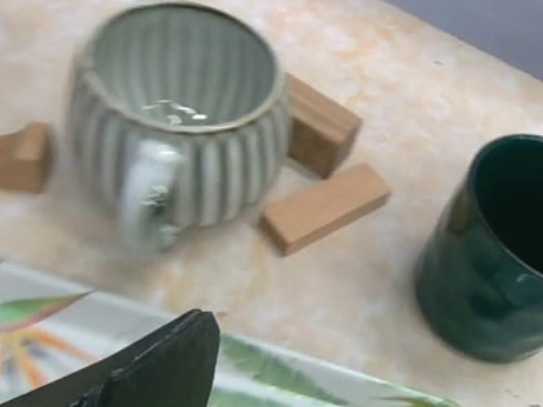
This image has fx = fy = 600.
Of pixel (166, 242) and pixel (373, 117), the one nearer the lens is pixel (166, 242).
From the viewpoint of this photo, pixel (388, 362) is 11.1 in away.
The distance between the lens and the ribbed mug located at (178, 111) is 13.7 in.
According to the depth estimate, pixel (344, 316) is 11.6 in from the camera.
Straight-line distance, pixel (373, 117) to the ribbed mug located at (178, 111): 4.9 in.
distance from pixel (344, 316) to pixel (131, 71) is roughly 6.3 in
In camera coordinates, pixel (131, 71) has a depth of 12.4 in.
